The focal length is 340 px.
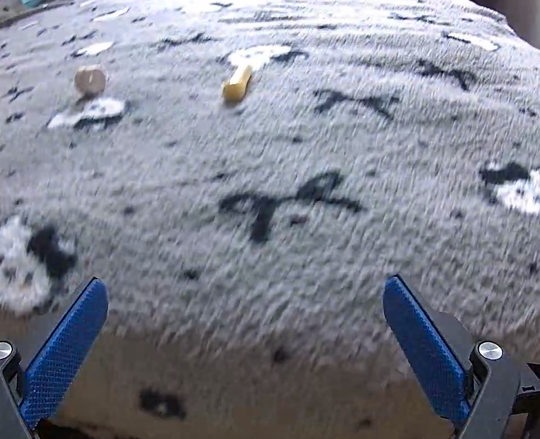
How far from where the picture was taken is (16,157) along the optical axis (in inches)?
10.49

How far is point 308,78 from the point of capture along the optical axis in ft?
1.080

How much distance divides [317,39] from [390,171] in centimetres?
27.1

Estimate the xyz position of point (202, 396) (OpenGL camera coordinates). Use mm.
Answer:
(-34, -95, -164)

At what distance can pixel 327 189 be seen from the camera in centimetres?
21.8

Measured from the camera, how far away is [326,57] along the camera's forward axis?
371 millimetres

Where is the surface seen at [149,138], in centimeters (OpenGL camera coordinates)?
(-10.4, 6.8, -27.6)

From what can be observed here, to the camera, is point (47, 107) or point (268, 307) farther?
point (47, 107)

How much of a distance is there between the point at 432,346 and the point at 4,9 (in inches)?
63.18

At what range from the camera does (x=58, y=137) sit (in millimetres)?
285

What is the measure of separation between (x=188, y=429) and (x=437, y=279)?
16.7 cm

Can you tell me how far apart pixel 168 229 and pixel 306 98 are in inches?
7.02

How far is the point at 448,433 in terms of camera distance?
16.2cm

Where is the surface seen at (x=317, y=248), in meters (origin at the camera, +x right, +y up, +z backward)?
(0.026, -0.016, -0.189)

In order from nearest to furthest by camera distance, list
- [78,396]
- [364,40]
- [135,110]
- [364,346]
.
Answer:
[364,346] < [78,396] < [135,110] < [364,40]

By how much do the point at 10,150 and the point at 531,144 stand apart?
0.512 metres

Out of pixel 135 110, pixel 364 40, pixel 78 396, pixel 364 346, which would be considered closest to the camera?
pixel 364 346

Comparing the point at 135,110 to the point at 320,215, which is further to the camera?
the point at 135,110

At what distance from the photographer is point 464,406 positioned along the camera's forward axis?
0.200 ft

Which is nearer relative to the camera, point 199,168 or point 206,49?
point 199,168

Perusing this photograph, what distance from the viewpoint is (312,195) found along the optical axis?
0.215 m

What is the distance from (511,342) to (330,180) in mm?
156

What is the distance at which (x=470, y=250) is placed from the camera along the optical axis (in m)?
0.178
